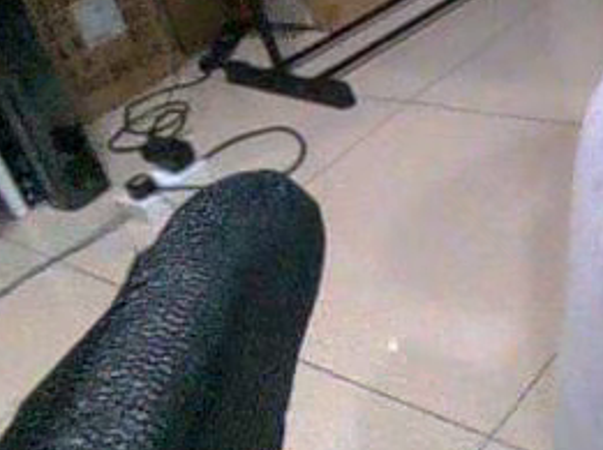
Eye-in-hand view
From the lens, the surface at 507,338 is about 1.016 m away.
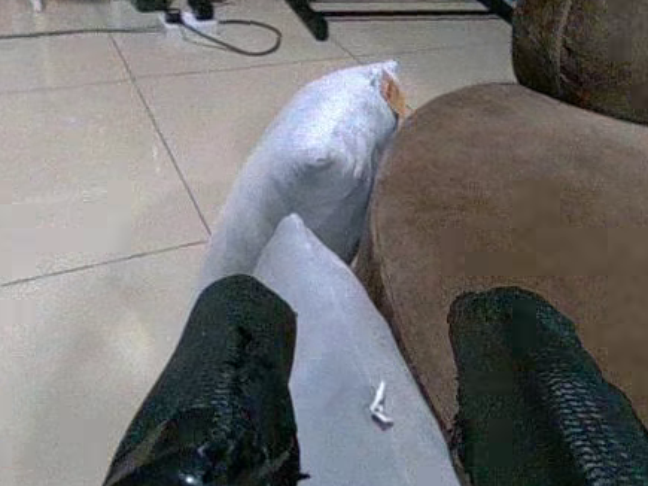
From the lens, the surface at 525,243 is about 0.426 m away.
